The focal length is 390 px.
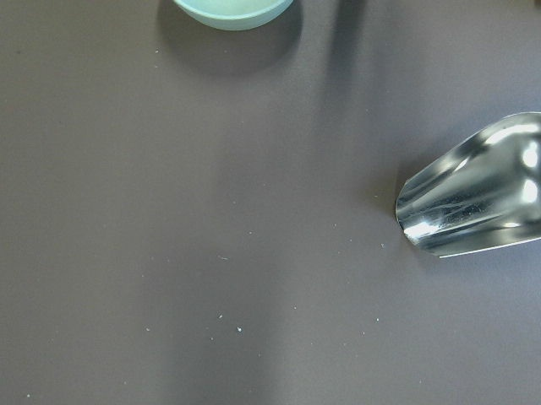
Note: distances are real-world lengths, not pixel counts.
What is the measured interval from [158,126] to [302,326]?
0.218m

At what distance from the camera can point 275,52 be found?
1.168 feet

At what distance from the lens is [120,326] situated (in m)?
0.338

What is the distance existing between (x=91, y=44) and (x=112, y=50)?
21 millimetres

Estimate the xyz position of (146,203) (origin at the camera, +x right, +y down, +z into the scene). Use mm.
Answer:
(-111, 2, 347)

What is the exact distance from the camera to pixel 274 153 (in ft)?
1.139

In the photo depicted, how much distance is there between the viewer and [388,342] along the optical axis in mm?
328

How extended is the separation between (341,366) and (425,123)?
22.2 cm

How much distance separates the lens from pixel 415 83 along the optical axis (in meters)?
0.348

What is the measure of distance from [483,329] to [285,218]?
19.0 cm

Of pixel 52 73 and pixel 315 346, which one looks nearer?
pixel 315 346

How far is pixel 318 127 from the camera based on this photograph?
0.348 metres

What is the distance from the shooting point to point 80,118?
0.358 metres

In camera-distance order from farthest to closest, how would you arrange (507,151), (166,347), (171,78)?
(171,78) → (166,347) → (507,151)

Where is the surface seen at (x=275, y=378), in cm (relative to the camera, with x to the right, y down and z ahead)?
(0.3, 15.0, 32.9)

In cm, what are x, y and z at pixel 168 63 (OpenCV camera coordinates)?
(-9.5, -12.7, 35.9)

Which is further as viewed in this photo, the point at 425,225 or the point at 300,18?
the point at 300,18

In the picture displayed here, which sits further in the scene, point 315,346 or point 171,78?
point 171,78

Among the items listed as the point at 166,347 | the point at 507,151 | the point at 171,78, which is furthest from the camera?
the point at 171,78

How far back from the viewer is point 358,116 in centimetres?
34.7

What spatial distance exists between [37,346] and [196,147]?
22.3 centimetres

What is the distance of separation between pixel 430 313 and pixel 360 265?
0.070 m

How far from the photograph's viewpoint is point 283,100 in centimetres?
35.1
